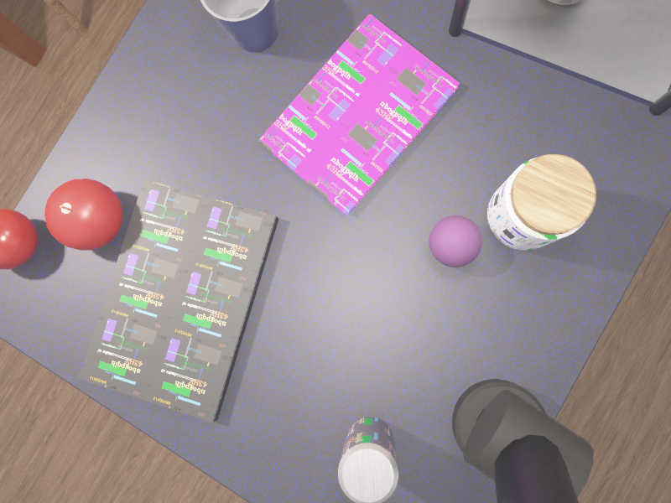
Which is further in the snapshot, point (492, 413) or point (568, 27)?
point (568, 27)

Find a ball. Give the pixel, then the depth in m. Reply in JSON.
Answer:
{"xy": [455, 241], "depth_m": 0.574}

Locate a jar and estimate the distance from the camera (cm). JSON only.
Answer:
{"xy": [542, 202], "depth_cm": 51.1}

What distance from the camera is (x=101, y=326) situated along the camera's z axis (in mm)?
633

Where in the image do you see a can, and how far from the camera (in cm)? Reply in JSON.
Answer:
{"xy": [368, 462], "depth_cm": 48.1}

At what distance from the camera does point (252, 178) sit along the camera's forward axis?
658 mm

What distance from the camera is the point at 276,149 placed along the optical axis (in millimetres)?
646

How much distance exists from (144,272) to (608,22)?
0.607 meters

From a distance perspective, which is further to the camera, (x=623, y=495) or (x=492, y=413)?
(x=623, y=495)

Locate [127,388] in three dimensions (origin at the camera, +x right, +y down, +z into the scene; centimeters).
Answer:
(-23.5, 15.5, 62.3)

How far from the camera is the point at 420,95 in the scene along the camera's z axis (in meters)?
0.639

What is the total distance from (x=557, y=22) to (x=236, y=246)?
0.452m

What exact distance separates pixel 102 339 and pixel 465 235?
16.63 inches

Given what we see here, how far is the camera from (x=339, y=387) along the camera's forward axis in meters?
0.622

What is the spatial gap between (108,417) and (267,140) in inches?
44.13

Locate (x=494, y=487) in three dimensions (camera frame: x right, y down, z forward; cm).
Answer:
(17.2, 25.5, 59.6)

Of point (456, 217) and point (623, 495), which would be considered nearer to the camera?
point (456, 217)

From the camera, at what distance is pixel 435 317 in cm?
62.2

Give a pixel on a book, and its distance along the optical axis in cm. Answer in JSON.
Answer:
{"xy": [179, 300], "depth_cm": 62.9}

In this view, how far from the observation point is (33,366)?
149.2 centimetres

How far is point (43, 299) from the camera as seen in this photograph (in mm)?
662
